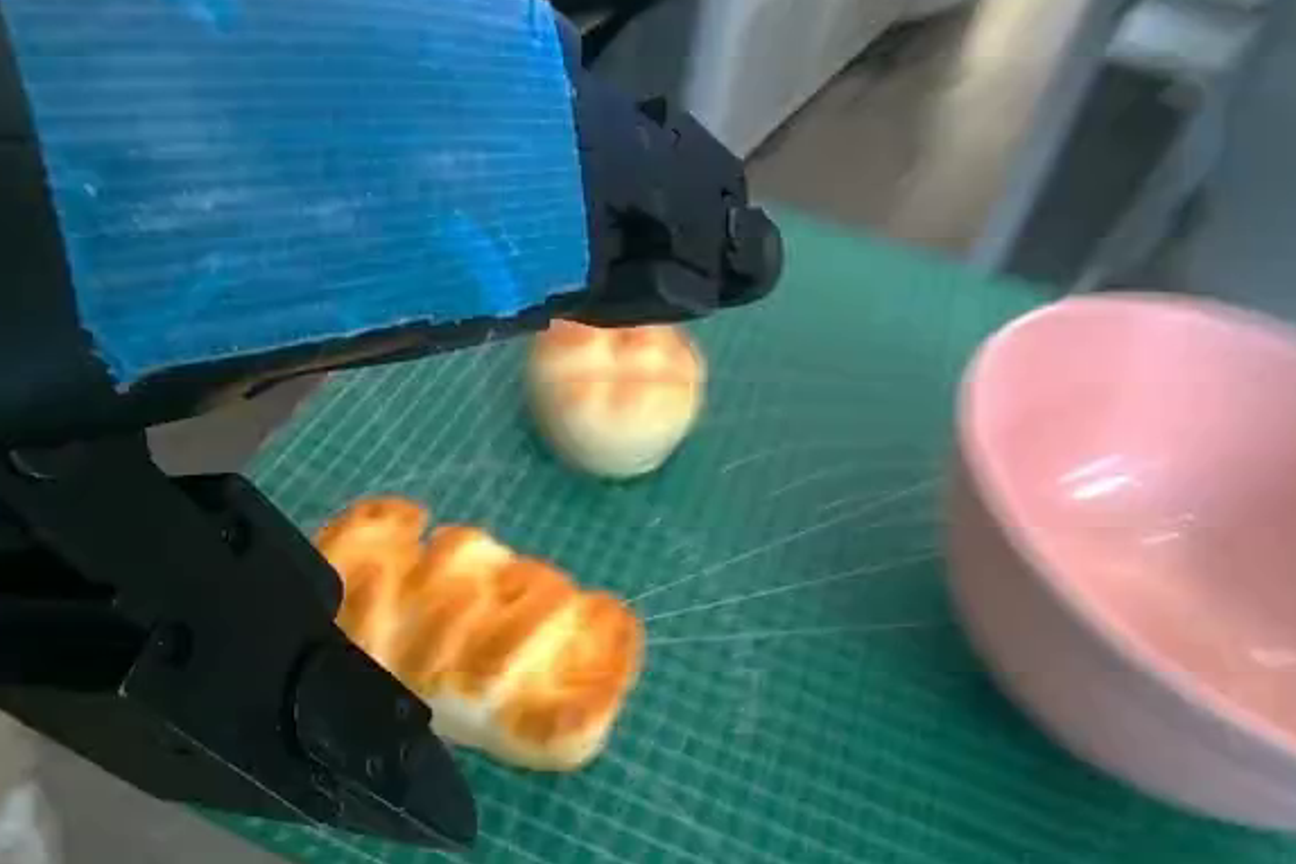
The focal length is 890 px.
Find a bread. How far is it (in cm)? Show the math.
Position in the image: (616, 396)
Endpoints: (531, 397), (700, 405)
Span in pixels = √((700 - 531)² + (405 - 397)²) = 169 px
True span ≈ 7.0 cm
Depth = focal length × true span / span in pixels = 890 × 7.0 / 169 = 36.9 cm
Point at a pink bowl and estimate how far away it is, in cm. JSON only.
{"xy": [1134, 500], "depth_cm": 36.6}
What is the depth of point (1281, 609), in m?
0.330
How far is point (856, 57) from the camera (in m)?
2.226
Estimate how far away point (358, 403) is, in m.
0.386
